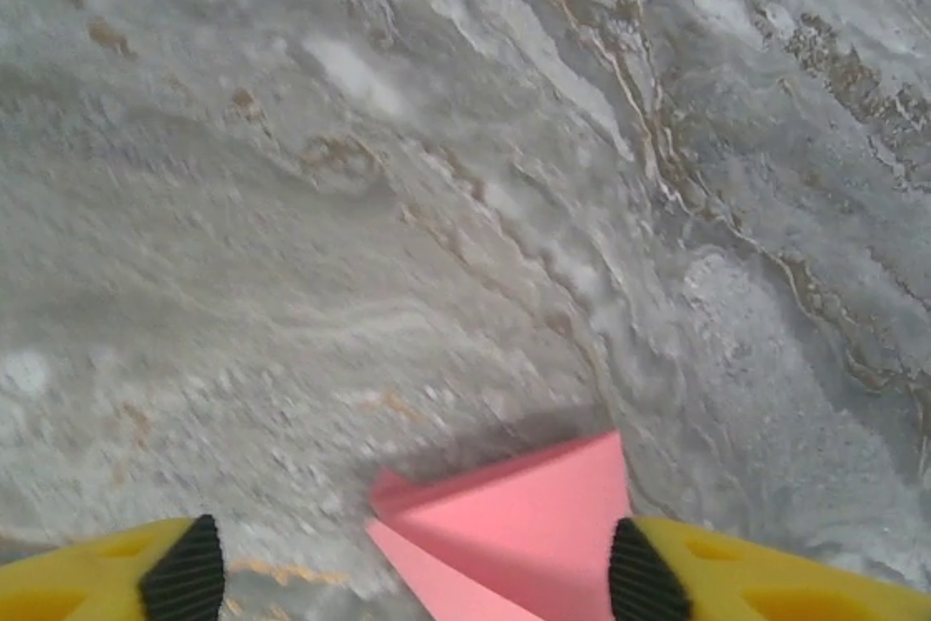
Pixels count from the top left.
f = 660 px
The forward offset of the paper plane seen at [500, 546] from the gripper's fingertips along the gripper's axis is 6.7 cm.
The TCP must translate sideways to align with the paper plane seen at [500, 546], by 2.4 cm right.
